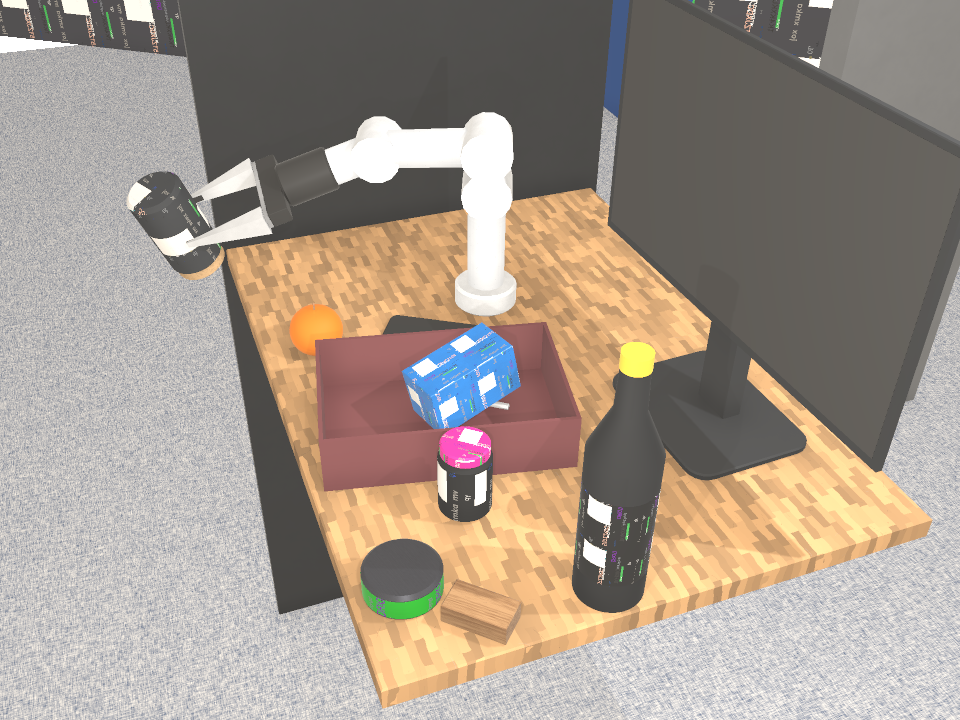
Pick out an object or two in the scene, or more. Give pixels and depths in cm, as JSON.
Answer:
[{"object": "bottle", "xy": [620, 492], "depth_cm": 91.9}, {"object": "can", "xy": [402, 579], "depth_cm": 100.5}]

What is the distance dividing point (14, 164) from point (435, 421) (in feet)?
10.764

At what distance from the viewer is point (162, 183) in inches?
53.66

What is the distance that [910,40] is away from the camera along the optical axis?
2.024 metres

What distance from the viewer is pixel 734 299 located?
1154mm

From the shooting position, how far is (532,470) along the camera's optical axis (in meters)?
1.187

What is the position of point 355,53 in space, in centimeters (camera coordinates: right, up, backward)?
(-18.6, 45.8, -149.5)

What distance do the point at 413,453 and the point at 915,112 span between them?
155.5 centimetres

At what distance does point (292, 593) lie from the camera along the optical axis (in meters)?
2.100

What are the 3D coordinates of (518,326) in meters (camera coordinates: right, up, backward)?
(0.050, 0.044, -1.301)

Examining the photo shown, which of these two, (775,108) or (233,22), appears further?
(233,22)

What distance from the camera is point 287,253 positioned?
1.591m

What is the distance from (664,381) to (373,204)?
1.990 ft

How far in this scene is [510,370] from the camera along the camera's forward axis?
48.54 inches

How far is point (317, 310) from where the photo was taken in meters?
1.340

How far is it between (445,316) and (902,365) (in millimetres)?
689

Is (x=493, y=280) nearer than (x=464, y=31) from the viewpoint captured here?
Yes

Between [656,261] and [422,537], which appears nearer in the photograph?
[422,537]
